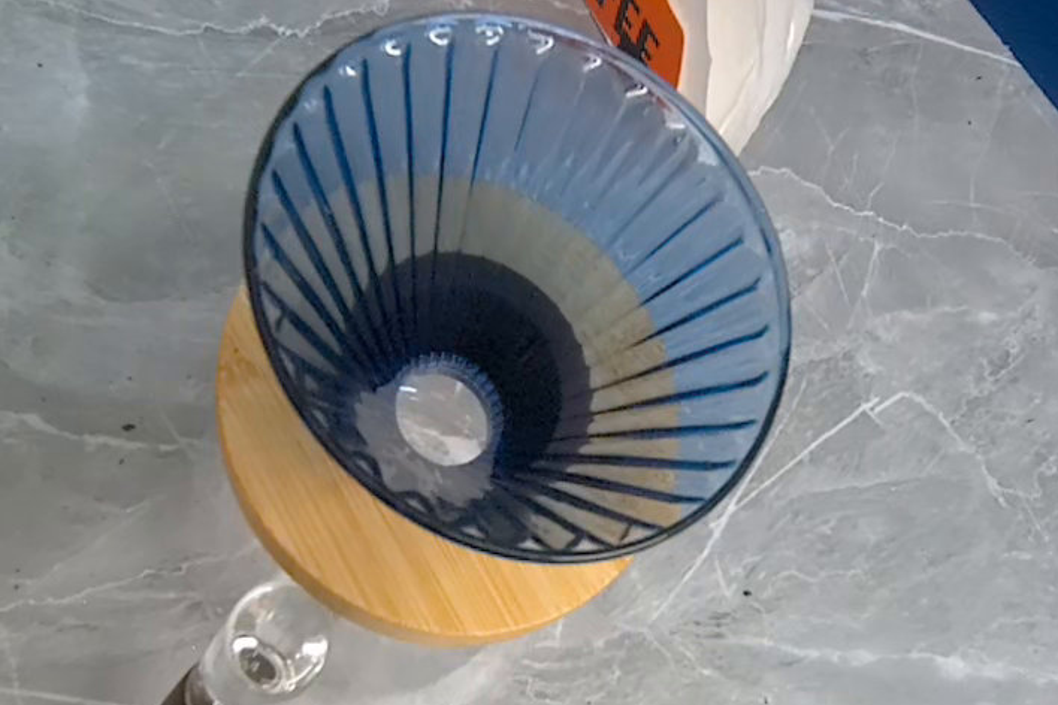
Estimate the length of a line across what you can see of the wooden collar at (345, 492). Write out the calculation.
Actual size ≈ 7.7 cm
Opposite edges: (217, 404), (542, 628)
Size in pixels = √((542 − 217)² + (628 − 404)²) = 395 px
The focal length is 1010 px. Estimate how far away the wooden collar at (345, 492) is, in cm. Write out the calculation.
Depth = focal length × actual size ÷ size in pixels = 1010 × 7.7 ÷ 395 = 19.7 cm
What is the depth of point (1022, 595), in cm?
40.3
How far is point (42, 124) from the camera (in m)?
0.334
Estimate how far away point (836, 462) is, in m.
0.395
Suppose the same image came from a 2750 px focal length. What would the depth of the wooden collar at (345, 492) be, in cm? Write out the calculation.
Depth = focal length × actual size ÷ size in pixels = 2750 × 7.7 ÷ 395 = 53.6 cm
